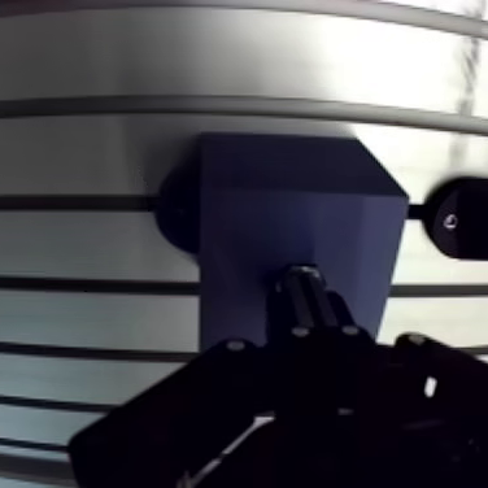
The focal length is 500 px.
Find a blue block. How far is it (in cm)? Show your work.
Pixel: (303, 204)
Edge pixels: (200, 242), (398, 239)
Apparent span = sqrt((398 - 200)**2 + (242 - 239)**2) = 198 px
Physical span ~ 7.3 cm
Depth = focal length * physical span / apparent span = 500 * 7.3 / 198 = 18.4 cm
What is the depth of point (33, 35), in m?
0.201
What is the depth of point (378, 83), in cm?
21.3
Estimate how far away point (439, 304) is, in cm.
27.7
